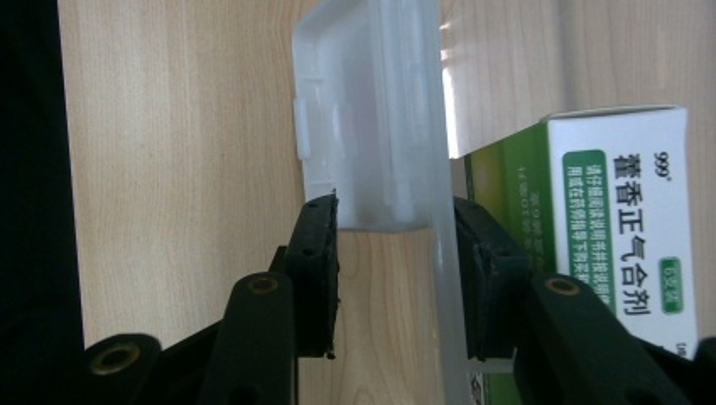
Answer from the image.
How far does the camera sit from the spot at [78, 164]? 17.4 centimetres
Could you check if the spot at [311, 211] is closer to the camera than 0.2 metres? yes
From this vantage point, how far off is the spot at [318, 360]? 17.3 centimetres
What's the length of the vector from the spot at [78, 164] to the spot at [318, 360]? 14.8 centimetres
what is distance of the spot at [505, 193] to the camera 9.4 centimetres
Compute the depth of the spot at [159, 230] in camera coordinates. 17.4 centimetres
